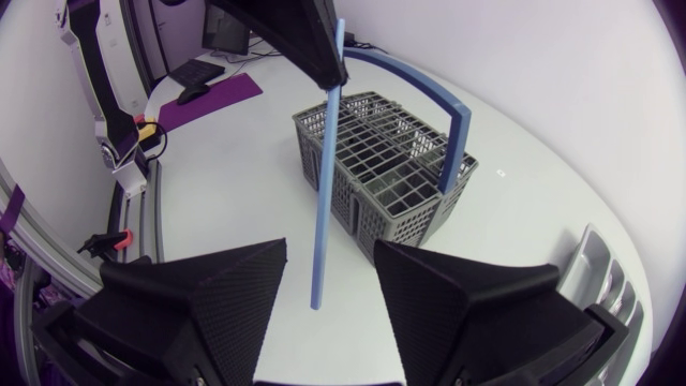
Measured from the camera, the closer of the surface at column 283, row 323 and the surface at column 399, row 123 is the surface at column 283, row 323.
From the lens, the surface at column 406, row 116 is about 13 inches away.
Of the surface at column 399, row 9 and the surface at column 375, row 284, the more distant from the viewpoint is the surface at column 399, row 9.
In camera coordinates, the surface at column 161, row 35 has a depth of 116 inches.
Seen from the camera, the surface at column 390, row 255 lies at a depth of 4 inches.
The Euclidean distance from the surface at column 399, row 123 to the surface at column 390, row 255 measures 10 inches.
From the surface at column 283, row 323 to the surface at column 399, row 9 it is 39 inches.
